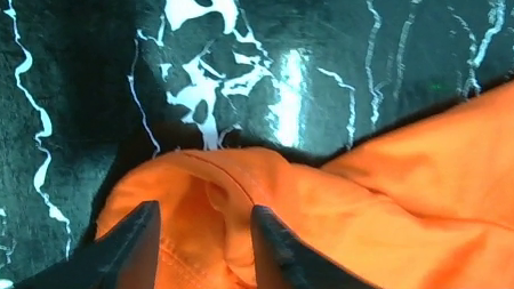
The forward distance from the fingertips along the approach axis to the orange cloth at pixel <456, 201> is 5 cm.
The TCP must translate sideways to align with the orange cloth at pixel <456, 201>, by 13 cm right.
